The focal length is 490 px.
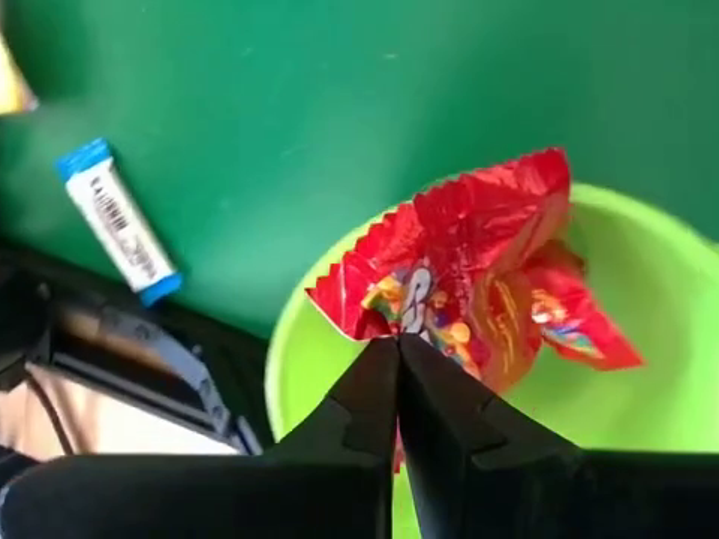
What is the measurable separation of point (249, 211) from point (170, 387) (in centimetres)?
12.0

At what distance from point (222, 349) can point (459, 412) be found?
21.8 centimetres

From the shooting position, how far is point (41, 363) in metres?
0.287

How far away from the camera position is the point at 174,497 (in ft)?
0.114

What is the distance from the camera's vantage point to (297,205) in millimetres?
252

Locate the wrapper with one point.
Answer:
(390, 318)

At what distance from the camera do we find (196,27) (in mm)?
227

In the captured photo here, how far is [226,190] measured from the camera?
0.256 meters

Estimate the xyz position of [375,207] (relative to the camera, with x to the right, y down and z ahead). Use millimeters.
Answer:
(8, -31, 246)

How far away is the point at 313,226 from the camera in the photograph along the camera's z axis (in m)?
0.255

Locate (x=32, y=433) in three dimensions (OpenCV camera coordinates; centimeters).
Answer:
(-23.9, 12.0, 34.7)

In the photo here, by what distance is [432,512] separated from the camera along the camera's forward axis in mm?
76

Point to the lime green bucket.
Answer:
(689, 285)

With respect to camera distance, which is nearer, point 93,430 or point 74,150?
point 74,150

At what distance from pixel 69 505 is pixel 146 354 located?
278mm

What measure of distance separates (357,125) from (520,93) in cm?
7.5

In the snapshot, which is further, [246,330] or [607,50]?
[246,330]

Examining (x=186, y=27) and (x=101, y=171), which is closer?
(x=186, y=27)

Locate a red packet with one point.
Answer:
[465, 255]

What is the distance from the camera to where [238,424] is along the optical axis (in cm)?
22.9
